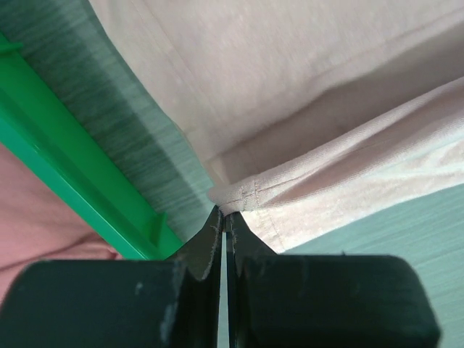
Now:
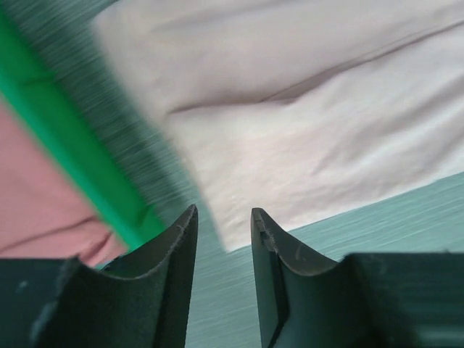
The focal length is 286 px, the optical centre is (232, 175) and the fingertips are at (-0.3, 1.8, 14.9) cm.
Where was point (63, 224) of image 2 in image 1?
[52, 248]
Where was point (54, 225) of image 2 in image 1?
[41, 249]
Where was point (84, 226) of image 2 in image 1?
[79, 248]
